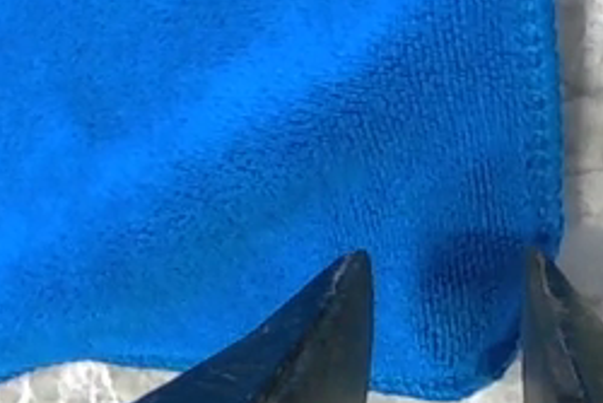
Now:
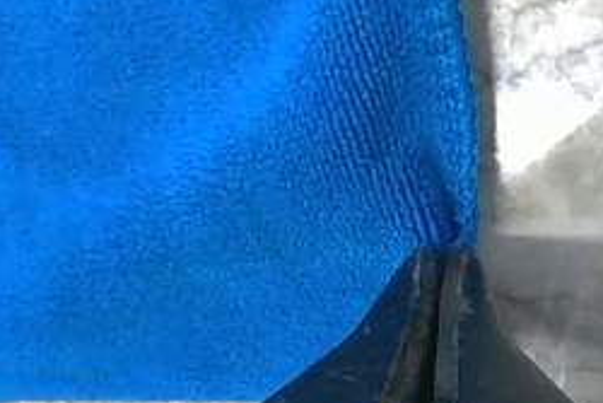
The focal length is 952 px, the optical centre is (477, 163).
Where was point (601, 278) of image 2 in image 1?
out of view
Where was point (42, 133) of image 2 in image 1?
[120, 113]
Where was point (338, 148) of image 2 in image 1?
[425, 146]
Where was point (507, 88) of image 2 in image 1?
[593, 100]
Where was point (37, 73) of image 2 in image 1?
[121, 55]
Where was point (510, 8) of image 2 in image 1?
out of view
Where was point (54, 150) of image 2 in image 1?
[131, 130]
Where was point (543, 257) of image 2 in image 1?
out of view
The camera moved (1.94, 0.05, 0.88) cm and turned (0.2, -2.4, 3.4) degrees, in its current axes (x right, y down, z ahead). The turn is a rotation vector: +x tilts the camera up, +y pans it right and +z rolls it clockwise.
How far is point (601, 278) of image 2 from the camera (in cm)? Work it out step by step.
Match in image 1: out of view, so can't triangulate
Depth ≈ 14.4 cm
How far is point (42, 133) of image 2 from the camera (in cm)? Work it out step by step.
Match in image 1: (120, 113)
Lens distortion: small
Without the rotation = (120, 113) rotated by (-0.2, 2.4, -3.4) degrees = (163, 137)
Parallax in x = 163 − 42 = 121 px
Pixels from centre = 163 − 477 = -314 px
Depth = (focal length × move right − pixels from centre × move ahead) / parallax = (952 × 1.94 − (-314) × 0.88) / 121 = (1846.88 − (-276.32)) / 121 = 2123.2 / 121 = 17.5 cm
